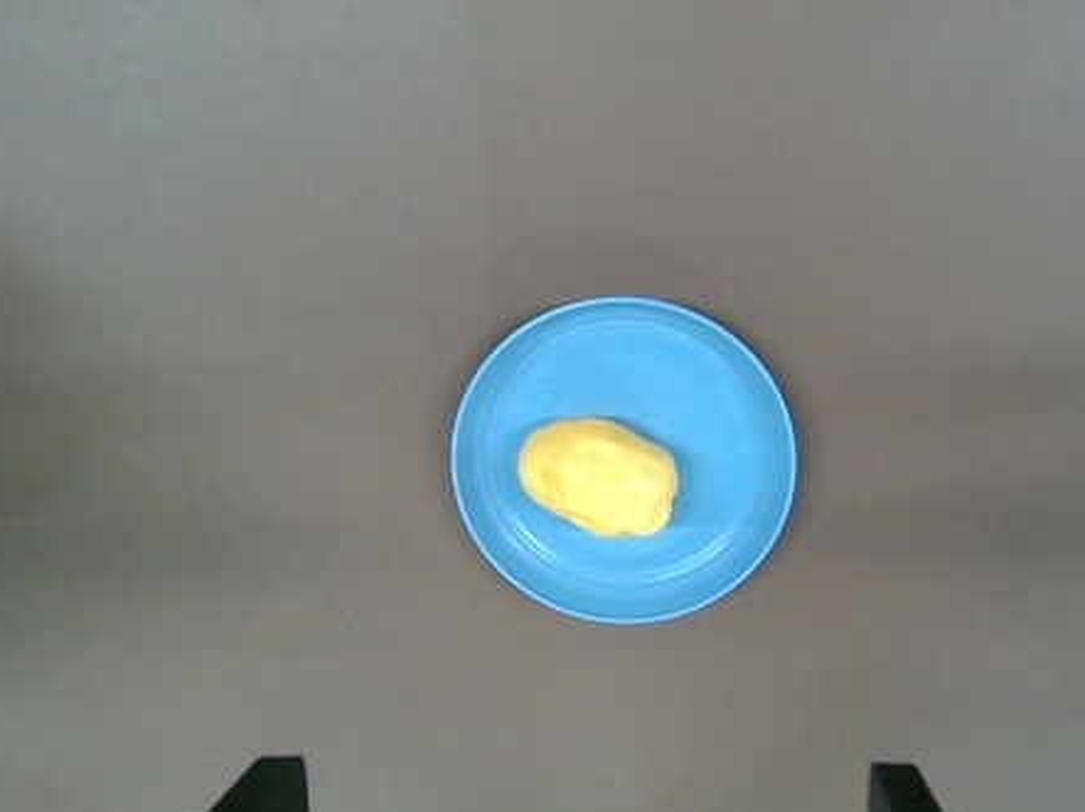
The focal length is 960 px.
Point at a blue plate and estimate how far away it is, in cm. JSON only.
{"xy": [717, 557], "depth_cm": 57.0}
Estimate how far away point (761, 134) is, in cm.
51.1
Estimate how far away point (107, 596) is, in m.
0.60
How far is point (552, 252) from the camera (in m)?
0.53
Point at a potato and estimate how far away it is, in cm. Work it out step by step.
Position in the image: (596, 473)
Endpoints: (526, 439), (669, 510)
Size in pixels = √((669 - 526)² + (510 - 439)²) = 160 px
Real size ≈ 8.9 cm
Depth = focal length · real size / size in pixels = 960 · 8.9 / 160 = 53.4 cm
